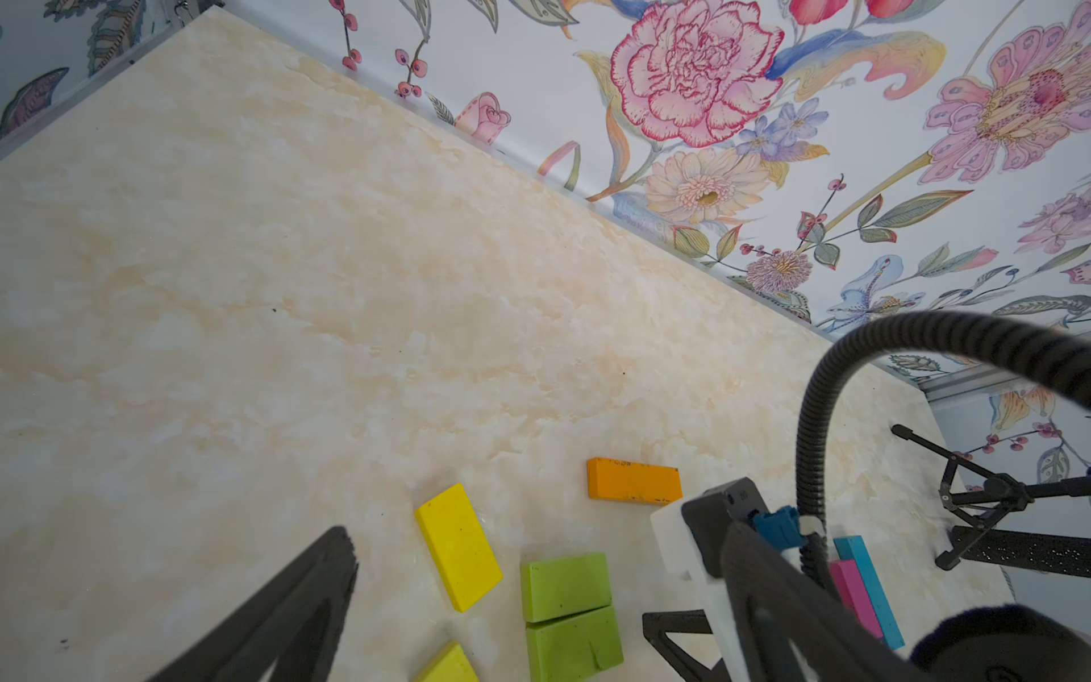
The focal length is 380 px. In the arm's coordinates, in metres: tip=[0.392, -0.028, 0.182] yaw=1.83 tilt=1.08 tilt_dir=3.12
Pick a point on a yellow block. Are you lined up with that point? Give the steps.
Yellow block: at (452, 531)
Spot straight below the gripper: (408, 567)
Error right in the picture ~ 0.020 m
Error up in the picture ~ 0.017 m
Picture right, in the arm's axes = (cos(yaw), sin(yaw)) = (cos(1.83), sin(1.83)) = (-0.256, 0.967)
Picture up, in the arm's axes = (-sin(yaw), cos(yaw)) = (-0.967, -0.256)
Move = error right * picture right + error up * picture up = 0.020 * (-0.256, 0.967) + 0.017 * (-0.967, -0.256) = (-0.022, 0.015) m
Target = tip + move = (0.392, -0.028) + (-0.022, 0.015) = (0.370, -0.013) m
Distance to move = sqrt((-0.022)**2 + 0.015**2) = 0.027 m
Lined up (within 0.02 m)? 0.027 >= 0.02, so no
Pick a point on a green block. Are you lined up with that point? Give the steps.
Green block: at (573, 645)
Spot straight below the gripper: (408, 567)
Error right in the picture ~ 0.104 m
Error up in the picture ~ -0.039 m
Picture right, in the arm's axes = (cos(yaw), sin(yaw)) = (cos(1.83), sin(1.83)) = (-0.256, 0.967)
Picture up, in the arm's axes = (-sin(yaw), cos(yaw)) = (-0.967, -0.256)
Move = error right * picture right + error up * picture up = 0.104 * (-0.256, 0.967) + (-0.039) * (-0.967, -0.256) = (0.011, 0.111) m
Target = tip + move = (0.392, -0.028) + (0.011, 0.111) = (0.403, 0.083) m
Distance to move = sqrt(0.011**2 + 0.111**2) = 0.112 m
Lined up (within 0.02 m)? 0.112 >= 0.02, so no
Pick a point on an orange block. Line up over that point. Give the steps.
Orange block: at (623, 481)
Spot straight below the gripper: (408, 567)
Error right in the picture ~ 0.152 m
Error up in the picture ~ 0.056 m
Picture right, in the arm's axes = (cos(yaw), sin(yaw)) = (cos(1.83), sin(1.83)) = (-0.256, 0.967)
Picture up, in the arm's axes = (-sin(yaw), cos(yaw)) = (-0.967, -0.256)
Move = error right * picture right + error up * picture up = 0.152 * (-0.256, 0.967) + 0.056 * (-0.967, -0.256) = (-0.093, 0.133) m
Target = tip + move = (0.392, -0.028) + (-0.093, 0.133) = (0.299, 0.105) m
Distance to move = sqrt((-0.093)**2 + 0.133**2) = 0.162 m
Already lined up (within 0.02 m)? 0.162 >= 0.02, so no
